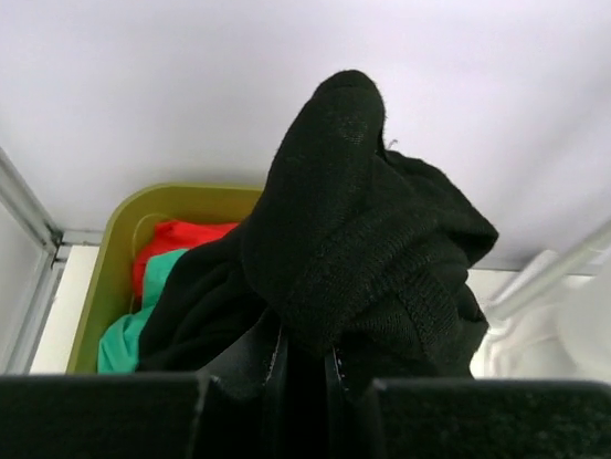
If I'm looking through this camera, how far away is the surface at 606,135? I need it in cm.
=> 50.9 cm
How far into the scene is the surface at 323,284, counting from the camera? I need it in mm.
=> 113 mm
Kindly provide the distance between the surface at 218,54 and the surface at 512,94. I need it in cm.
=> 31.1 cm
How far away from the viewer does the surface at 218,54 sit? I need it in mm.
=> 434 mm
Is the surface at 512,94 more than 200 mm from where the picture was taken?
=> yes
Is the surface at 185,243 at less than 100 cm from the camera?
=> yes
